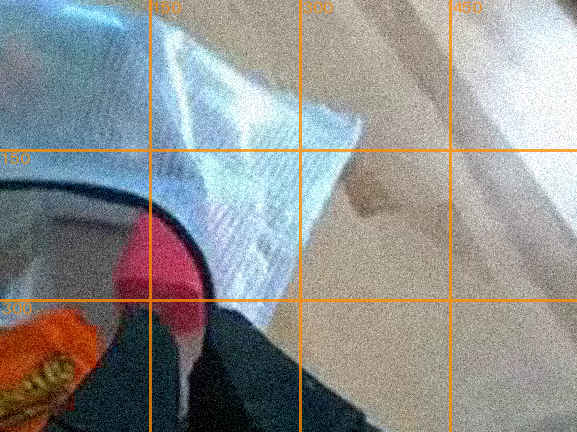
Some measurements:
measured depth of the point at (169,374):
83 millimeters.
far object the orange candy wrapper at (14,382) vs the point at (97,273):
The point at (97,273).
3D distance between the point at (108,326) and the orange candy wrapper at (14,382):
51 millimeters.
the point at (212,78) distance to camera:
394 millimeters.
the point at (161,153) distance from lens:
345 millimeters.
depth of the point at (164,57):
367 millimeters.
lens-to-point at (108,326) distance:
342 millimeters.
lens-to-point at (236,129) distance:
383 millimeters.
